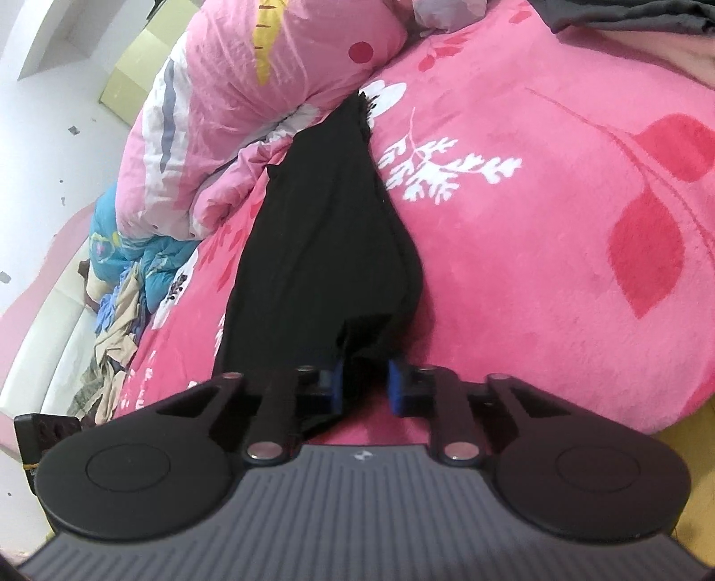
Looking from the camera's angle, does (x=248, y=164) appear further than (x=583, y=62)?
Yes

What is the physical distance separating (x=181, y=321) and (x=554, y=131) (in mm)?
597

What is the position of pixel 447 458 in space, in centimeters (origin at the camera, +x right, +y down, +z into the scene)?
(1.5, 3.3, 5.1)

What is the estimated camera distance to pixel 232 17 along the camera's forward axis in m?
0.468

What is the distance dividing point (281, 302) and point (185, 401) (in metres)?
0.188

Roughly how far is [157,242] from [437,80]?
79.1 centimetres

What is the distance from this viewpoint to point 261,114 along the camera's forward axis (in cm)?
62.9

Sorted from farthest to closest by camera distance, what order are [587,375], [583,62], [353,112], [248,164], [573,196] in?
[248,164] → [353,112] → [583,62] → [573,196] → [587,375]

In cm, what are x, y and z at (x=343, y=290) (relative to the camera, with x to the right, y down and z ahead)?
(-1.2, 1.1, 21.5)

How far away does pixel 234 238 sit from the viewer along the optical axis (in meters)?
0.576

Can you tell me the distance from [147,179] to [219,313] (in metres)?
0.471

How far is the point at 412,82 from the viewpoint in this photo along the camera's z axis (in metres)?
0.421

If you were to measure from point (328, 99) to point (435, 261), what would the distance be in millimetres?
553

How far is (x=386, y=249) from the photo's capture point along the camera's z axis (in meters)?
0.214

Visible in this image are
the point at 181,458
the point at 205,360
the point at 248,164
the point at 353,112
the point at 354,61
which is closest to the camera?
the point at 181,458

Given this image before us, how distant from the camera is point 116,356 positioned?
2.317ft

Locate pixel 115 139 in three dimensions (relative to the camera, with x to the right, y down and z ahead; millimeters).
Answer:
(-1767, -952, 1745)

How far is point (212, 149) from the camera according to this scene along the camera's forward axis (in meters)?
0.644

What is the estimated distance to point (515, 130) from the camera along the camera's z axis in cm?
20.5

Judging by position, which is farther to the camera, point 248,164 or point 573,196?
point 248,164

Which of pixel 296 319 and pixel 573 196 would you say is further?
pixel 296 319

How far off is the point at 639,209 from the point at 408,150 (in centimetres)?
22.1

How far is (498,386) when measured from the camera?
80mm
